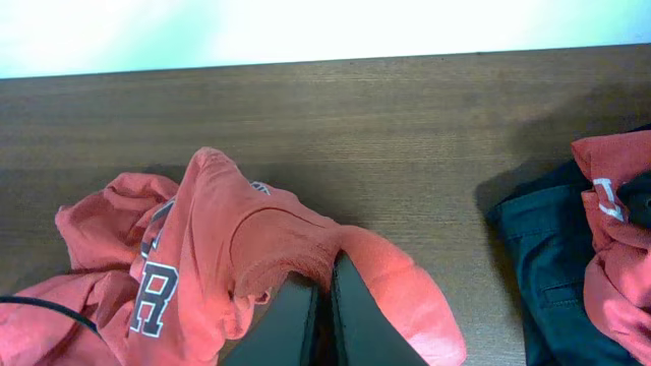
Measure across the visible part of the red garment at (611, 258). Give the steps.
Physical size: about 18.2 cm
Edges: (611, 135), (611, 338)
Apparent size = 338 - 135 = 203 px
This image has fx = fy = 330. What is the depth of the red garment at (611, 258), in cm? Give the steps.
Distance from the camera = focal length * physical size / apparent size = 330 * 18.2 / 203 = 29.6 cm
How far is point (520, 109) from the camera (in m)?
0.391
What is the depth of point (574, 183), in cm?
32.2
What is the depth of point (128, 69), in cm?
47.8
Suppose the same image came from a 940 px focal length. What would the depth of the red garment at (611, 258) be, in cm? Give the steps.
Distance from the camera = focal length * physical size / apparent size = 940 * 18.2 / 203 = 84.3 cm
